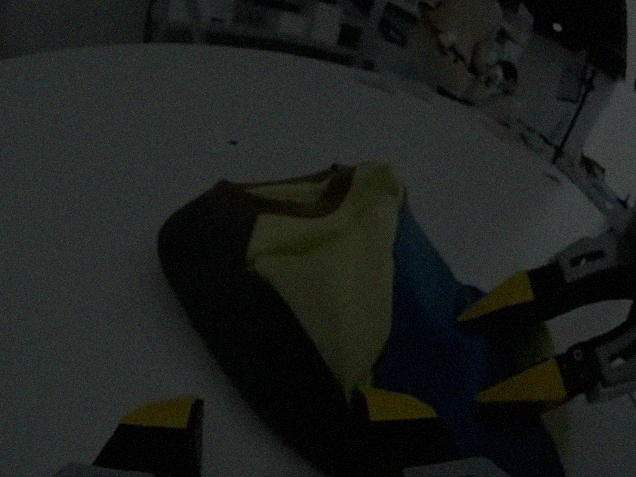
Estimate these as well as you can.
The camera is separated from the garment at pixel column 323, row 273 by 134 mm.
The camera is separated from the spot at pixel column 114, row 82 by 362 mm.
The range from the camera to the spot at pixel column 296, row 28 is 1887 mm.
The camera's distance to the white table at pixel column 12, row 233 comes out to 137 mm.
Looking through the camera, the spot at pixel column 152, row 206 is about 201 mm away.
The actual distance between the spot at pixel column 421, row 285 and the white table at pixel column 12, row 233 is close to 248 mm.
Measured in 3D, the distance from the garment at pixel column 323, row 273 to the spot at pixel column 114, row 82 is 447 mm.
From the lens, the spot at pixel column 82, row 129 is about 248 mm away.
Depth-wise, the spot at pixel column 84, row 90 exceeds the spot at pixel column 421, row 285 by 169 mm.
